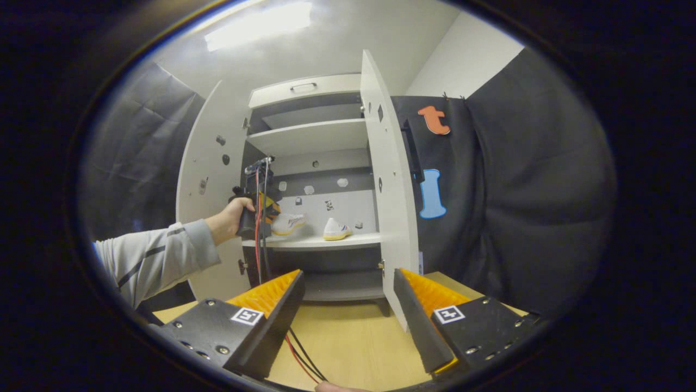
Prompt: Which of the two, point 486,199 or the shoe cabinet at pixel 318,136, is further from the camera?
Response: My answer is point 486,199.

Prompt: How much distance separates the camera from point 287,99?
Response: That's 55.4 centimetres.

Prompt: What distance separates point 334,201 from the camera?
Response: I'd estimate 79.1 centimetres.

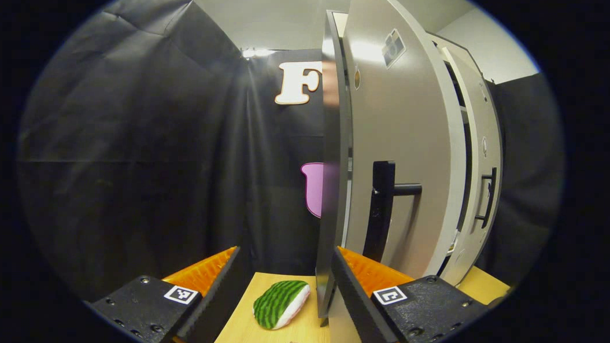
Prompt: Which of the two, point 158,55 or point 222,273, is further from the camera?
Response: My answer is point 158,55.

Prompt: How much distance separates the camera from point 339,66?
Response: That's 30.2 centimetres.

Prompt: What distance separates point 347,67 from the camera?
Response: I'd estimate 31.3 centimetres.

